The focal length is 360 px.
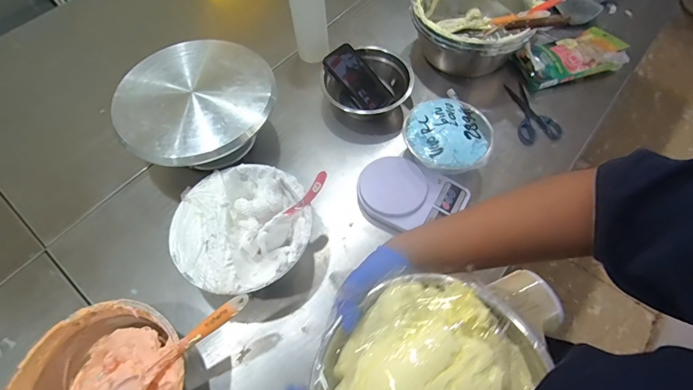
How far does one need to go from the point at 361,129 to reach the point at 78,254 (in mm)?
599

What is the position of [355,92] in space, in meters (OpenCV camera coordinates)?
(0.019, -0.224, 0.788)

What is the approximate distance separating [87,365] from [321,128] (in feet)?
1.916

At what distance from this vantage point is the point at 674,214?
26.0 centimetres

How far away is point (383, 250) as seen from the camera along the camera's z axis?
0.373m

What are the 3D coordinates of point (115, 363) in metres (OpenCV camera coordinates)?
(-0.339, 0.247, 0.530)

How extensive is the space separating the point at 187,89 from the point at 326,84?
0.270 m

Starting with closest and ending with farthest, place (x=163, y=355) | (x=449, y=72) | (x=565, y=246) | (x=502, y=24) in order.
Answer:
(x=565, y=246), (x=163, y=355), (x=502, y=24), (x=449, y=72)

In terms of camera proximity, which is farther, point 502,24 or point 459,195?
point 502,24

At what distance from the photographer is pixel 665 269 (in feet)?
0.868

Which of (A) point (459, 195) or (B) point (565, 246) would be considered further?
(A) point (459, 195)

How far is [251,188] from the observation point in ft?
2.209

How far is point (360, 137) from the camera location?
78.7 centimetres

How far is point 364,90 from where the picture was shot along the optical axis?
2.608 ft

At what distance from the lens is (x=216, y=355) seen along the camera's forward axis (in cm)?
57.4

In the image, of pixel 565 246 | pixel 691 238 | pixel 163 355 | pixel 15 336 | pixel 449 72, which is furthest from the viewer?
pixel 449 72

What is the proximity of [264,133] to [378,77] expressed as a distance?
289mm

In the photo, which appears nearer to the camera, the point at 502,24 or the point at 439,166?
the point at 439,166

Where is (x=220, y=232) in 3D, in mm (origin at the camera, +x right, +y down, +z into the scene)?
(-195, 59, 561)

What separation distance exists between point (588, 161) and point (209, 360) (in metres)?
1.679

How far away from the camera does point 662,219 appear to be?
0.267 meters

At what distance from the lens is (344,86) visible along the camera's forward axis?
0.784 meters

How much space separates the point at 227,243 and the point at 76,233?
0.354 metres
